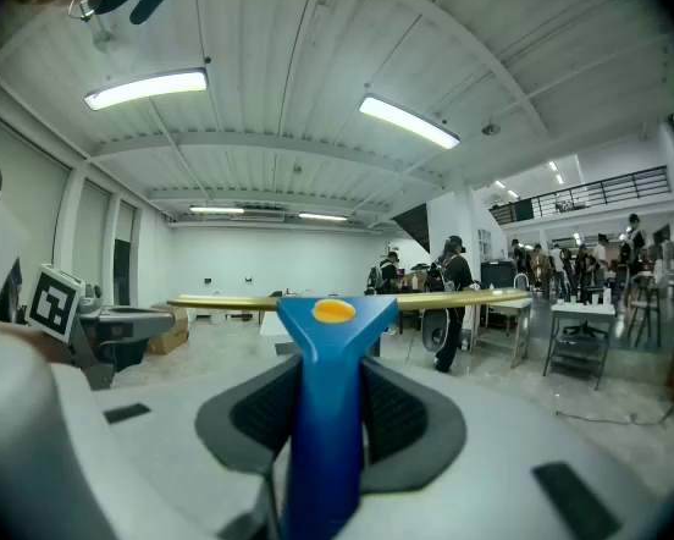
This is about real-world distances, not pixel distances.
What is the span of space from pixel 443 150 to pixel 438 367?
108.75 inches

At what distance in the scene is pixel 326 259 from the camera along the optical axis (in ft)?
17.42

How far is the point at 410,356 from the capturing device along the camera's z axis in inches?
93.94

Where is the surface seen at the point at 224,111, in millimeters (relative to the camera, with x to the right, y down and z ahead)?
(-1196, -1682, 1402)

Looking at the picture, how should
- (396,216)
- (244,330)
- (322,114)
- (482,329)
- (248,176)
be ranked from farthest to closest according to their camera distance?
1. (396,216)
2. (244,330)
3. (248,176)
4. (482,329)
5. (322,114)

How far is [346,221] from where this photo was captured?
16.600 ft

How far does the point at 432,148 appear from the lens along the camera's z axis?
6.950 ft

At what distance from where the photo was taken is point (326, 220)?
496.9 centimetres

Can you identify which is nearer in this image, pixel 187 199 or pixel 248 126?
pixel 248 126

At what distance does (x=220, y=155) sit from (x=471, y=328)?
14.581ft

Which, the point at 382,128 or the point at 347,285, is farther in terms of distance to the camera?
the point at 347,285

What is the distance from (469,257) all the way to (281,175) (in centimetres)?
338.7

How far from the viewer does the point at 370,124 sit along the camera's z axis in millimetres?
1777

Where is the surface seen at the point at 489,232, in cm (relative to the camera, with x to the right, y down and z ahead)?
(387.8, -94.1, 389.3)

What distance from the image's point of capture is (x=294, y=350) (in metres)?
0.99

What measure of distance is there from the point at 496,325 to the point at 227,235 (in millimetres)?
5972

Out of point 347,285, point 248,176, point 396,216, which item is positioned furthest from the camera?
point 347,285

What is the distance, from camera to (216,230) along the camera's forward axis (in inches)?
170.68

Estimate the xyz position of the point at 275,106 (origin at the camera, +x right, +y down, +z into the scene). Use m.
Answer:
(-0.631, -1.682, 1.474)

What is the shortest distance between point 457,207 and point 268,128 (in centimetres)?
302.7

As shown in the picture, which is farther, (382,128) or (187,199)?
(187,199)

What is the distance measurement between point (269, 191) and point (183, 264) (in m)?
3.09

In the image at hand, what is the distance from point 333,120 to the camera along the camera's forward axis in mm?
1727
